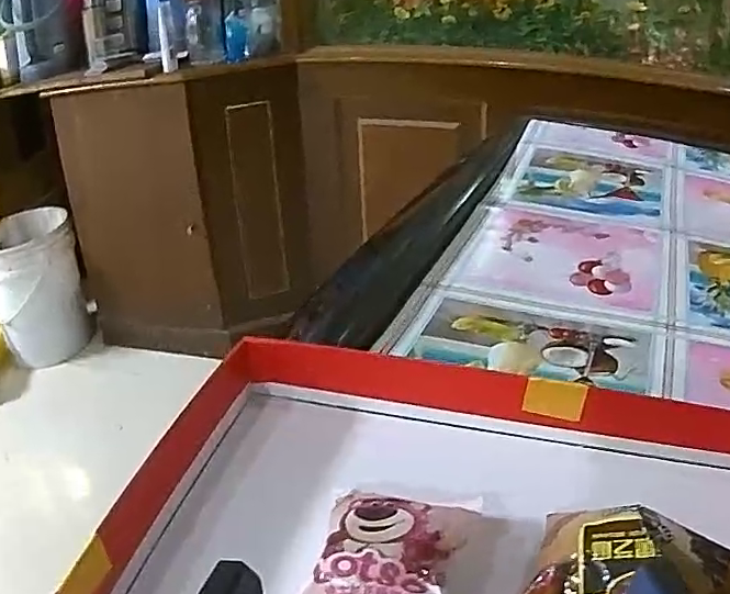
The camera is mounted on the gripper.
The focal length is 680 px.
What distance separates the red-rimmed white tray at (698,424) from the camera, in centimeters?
around 25.1 centimeters

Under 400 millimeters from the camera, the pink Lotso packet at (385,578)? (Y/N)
Y

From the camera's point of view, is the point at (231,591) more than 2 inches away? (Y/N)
Y

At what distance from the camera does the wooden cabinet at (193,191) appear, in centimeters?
around 150.0 centimeters

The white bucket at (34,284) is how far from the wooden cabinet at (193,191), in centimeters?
around 55.4 centimeters

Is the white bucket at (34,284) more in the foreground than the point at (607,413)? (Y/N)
N

